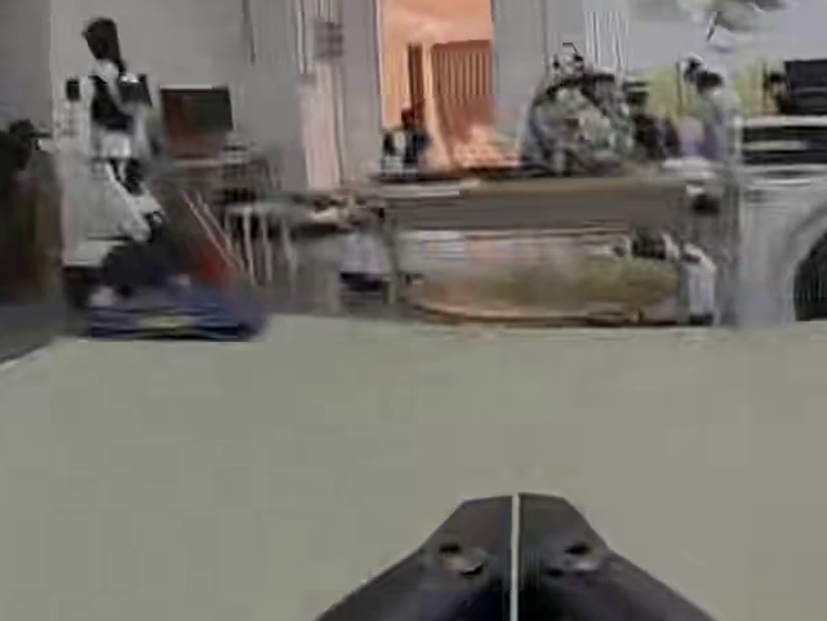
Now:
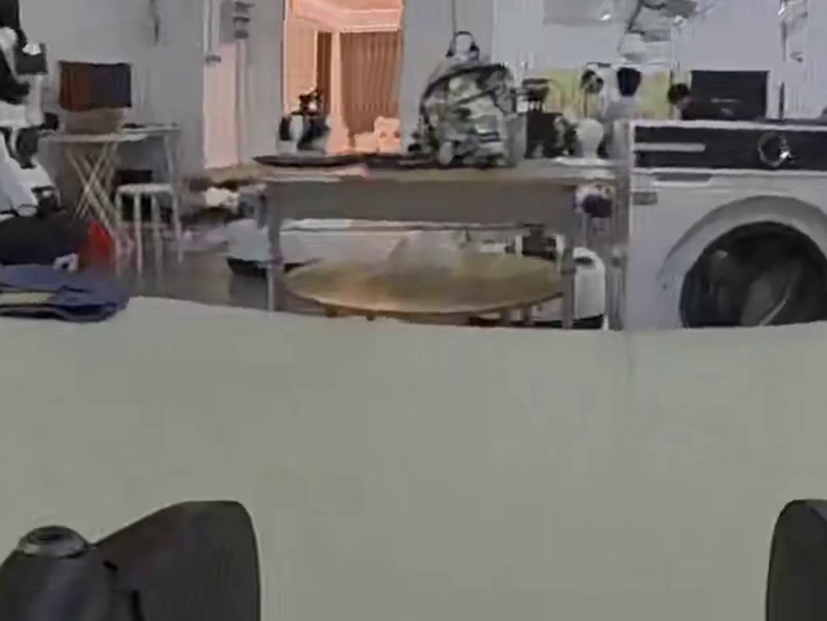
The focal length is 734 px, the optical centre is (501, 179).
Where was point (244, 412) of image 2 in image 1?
[395, 419]
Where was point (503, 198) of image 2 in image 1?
[612, 202]
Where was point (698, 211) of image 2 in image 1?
[806, 206]
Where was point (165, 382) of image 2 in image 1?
[315, 396]
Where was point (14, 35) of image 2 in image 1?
[115, 67]
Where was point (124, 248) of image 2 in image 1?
[236, 267]
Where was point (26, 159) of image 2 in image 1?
[134, 186]
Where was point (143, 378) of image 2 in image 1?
[293, 393]
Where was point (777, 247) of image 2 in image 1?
out of view
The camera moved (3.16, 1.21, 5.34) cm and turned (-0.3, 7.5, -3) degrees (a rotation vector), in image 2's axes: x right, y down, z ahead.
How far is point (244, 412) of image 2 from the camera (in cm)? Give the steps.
Match in image 1: (395, 419)
Lens distortion: too large to triangulate
Depth by eye ≈ 67.6 cm
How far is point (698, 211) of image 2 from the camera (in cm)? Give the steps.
Match in image 1: (806, 206)
Lens distortion: too large to triangulate
Depth by eye ≈ 147.7 cm
